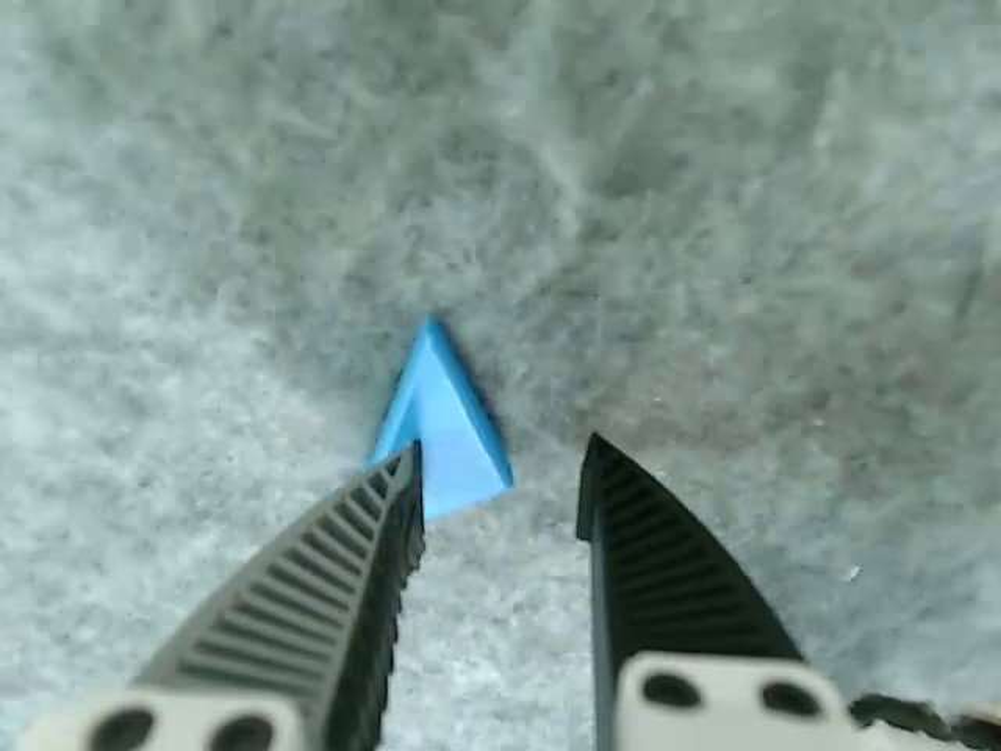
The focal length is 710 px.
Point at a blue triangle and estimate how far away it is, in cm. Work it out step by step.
Pixel: (441, 424)
Opposite edges: (370, 454), (481, 397)
Apparent size = √((481 − 370)² + (454 − 397)²) = 125 px
True size ≈ 2.1 cm
Distance = focal length × true size ÷ apparent size = 710 × 2.1 ÷ 125 = 11.9 cm
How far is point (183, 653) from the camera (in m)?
0.080
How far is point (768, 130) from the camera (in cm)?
10.2
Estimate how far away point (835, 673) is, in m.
0.178
